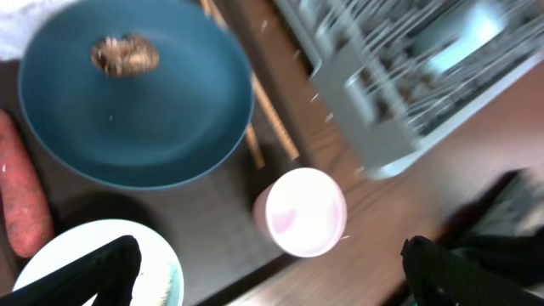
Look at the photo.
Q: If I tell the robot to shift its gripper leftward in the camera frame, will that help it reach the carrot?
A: Yes.
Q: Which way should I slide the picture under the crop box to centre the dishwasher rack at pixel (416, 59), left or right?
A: Left.
